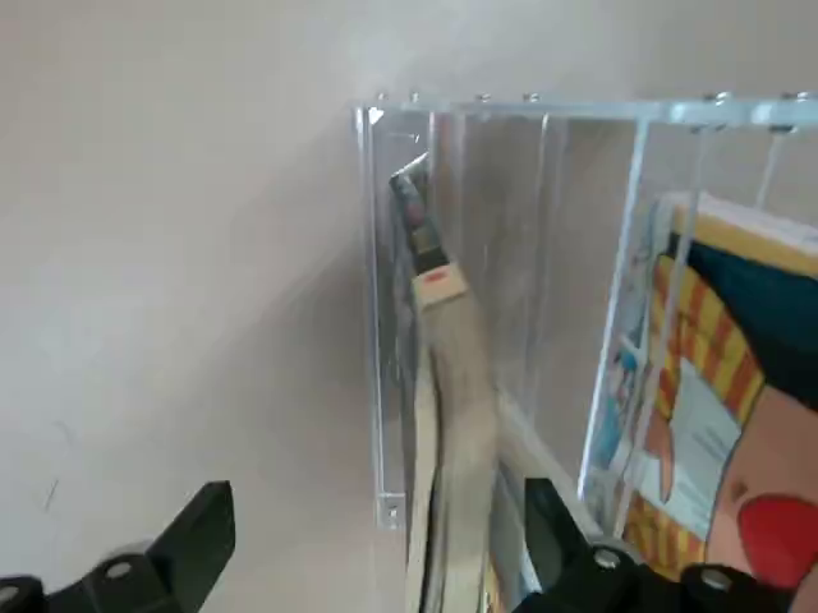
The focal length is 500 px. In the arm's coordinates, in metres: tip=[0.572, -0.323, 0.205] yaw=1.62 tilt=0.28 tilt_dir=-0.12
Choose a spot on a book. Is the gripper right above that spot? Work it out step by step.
Book: pixel (447, 383)
Where the gripper would land: (413, 277)
Offset right in the image ≈ 0.018 m
Offset up in the image ≈ 0.050 m (measured in the arm's xy plane; from this camera angle, the point appears below the landing spot)
Image right, in the arm's axes = (cos(yaw), sin(yaw)) = (cos(1.62), sin(1.62)) = (-0.049, 0.999)
Image up, in the arm's axes = (-sin(yaw), cos(yaw)) = (-0.999, -0.049)
Move = offset right × image right + offset up × image up = 0.018 × (-0.049, 0.999) + 0.050 × (-0.999, -0.049) = (-0.051, 0.016) m
Goal = tip + move = (0.572, -0.323) + (-0.051, 0.016) = (0.521, -0.307) m
Distance to move = √((-0.051)² + 0.016²) = 0.053 m
Lined up (within 0.02 m)? 0.053 ≥ 0.02, so no
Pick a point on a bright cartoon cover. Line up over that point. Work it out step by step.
Bright cartoon cover: pixel (692, 397)
Where the gripper would land: (413, 277)
Offset right in the image ≈ 0.084 m
Offset up in the image ≈ 0.038 m (measured in the arm's xy plane; from this camera angle, the point appears below the landing spot)
Image right, in the arm's axes = (cos(yaw), sin(yaw)) = (cos(1.62), sin(1.62)) = (-0.049, 0.999)
Image up, in the arm's axes = (-sin(yaw), cos(yaw)) = (-0.999, -0.049)
Move = offset right × image right + offset up × image up = 0.084 × (-0.049, 0.999) + 0.038 × (-0.999, -0.049) = (-0.042, 0.082) m
Goal = tip + move = (0.572, -0.323) + (-0.042, 0.082) = (0.530, -0.241) m
Distance to move = √((-0.042)² + 0.082²) = 0.092 m
Lined up already (within 0.02 m)? 0.092 ≥ 0.02, so no
